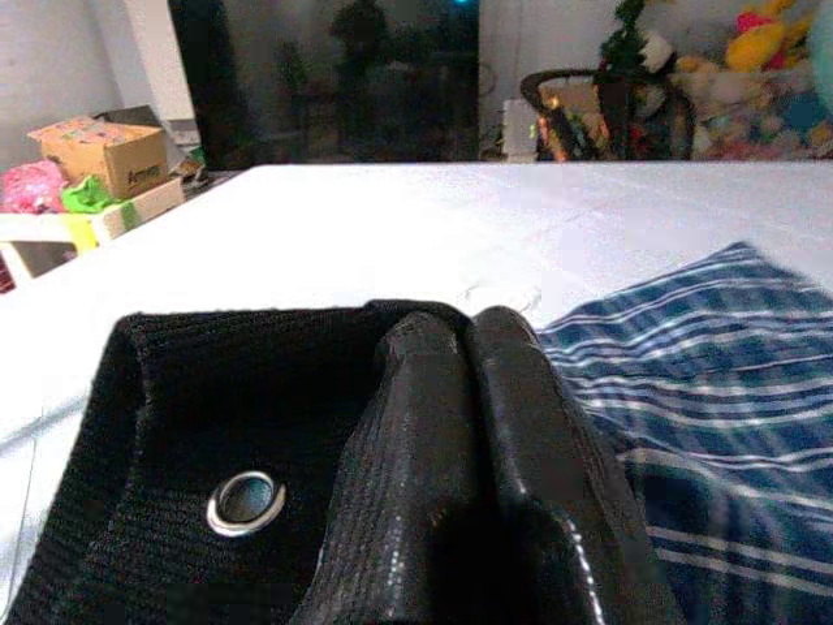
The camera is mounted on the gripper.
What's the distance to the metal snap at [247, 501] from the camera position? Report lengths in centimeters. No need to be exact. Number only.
9
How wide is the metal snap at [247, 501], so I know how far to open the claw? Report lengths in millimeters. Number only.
13
